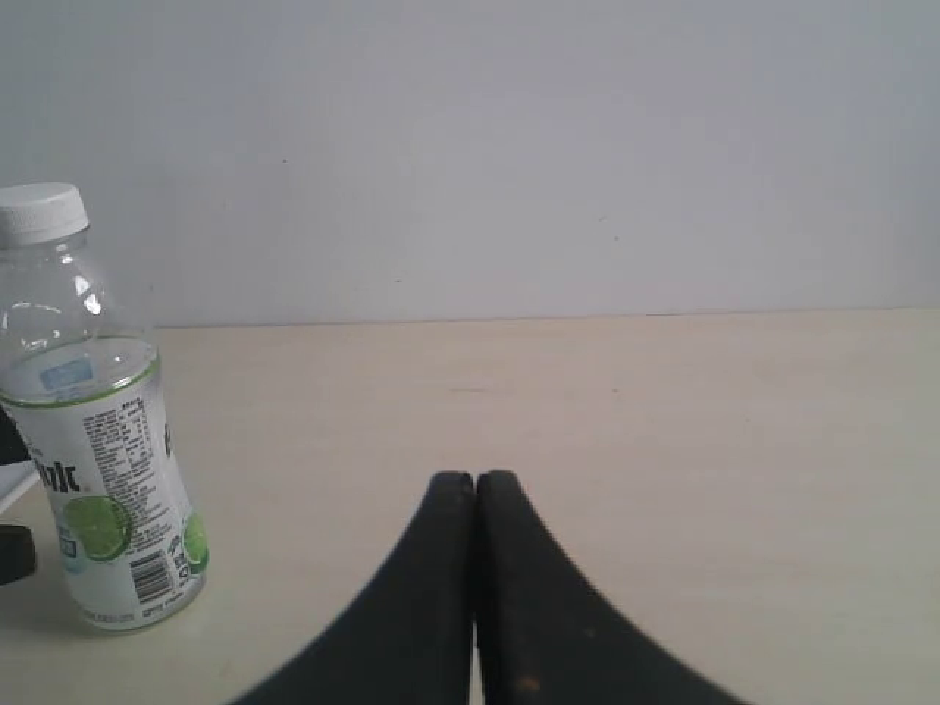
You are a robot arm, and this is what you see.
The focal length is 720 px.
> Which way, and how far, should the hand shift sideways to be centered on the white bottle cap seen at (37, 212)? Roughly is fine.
Left: 17 centimetres.
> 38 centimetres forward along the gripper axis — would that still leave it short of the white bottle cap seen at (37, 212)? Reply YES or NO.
NO.
